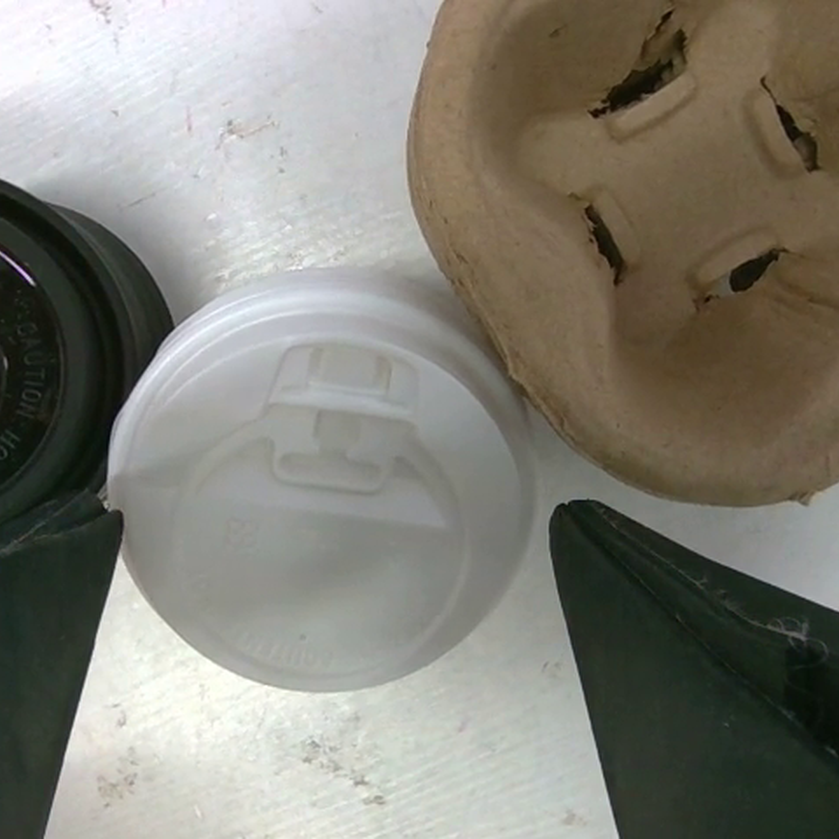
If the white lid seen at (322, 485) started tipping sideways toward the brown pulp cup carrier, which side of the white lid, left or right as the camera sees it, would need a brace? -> right
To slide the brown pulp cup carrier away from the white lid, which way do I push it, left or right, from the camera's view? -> right
